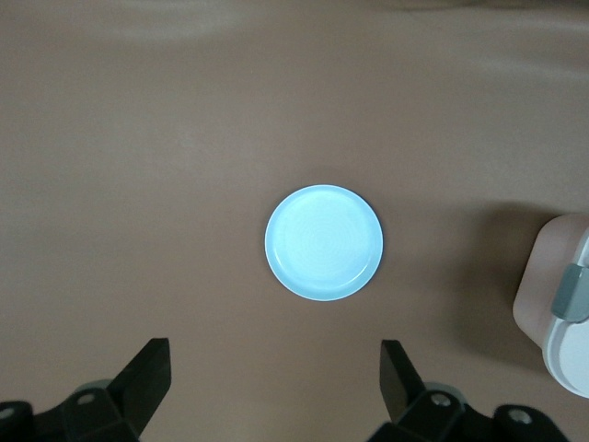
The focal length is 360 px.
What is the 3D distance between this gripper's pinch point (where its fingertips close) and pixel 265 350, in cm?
47.7

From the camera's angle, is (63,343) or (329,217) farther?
(63,343)

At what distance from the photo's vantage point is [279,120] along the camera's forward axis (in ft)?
1.857

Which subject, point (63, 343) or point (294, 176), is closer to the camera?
point (294, 176)

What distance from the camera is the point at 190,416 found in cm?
64.0

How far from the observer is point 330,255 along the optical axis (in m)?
0.578

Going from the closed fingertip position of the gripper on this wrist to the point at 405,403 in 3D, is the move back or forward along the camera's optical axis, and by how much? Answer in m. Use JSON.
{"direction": "back", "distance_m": 0.048}

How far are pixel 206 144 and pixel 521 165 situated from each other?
495 millimetres

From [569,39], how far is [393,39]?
252 mm

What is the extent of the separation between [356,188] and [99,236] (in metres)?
0.445

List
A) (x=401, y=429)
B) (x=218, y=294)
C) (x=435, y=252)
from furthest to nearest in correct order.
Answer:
(x=218, y=294) > (x=435, y=252) > (x=401, y=429)

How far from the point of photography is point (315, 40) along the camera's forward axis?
21.56 inches

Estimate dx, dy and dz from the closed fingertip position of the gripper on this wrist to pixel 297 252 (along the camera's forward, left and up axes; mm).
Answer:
(418, -11, 17)

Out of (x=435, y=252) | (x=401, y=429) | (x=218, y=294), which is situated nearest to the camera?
(x=401, y=429)

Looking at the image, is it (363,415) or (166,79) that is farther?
(363,415)

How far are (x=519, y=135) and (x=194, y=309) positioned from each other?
0.593 meters

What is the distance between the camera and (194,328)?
61.9cm

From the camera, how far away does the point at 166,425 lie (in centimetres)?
64.6

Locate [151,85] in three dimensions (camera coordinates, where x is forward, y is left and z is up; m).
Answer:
(0.576, 0.237, 0.227)

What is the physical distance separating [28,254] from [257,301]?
1.375 feet

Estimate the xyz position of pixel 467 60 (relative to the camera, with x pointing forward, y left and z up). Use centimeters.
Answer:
(53.3, -25.6, 24.8)

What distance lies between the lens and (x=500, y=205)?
0.553 metres

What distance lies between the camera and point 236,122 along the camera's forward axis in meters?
0.572

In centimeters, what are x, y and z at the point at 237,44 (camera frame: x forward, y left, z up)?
(55.8, 9.4, 28.3)

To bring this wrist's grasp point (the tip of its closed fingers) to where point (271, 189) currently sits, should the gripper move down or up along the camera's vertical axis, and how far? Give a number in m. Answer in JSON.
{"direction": "up", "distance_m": 0.120}

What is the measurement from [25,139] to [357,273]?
60.6 cm

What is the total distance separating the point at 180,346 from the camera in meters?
0.626
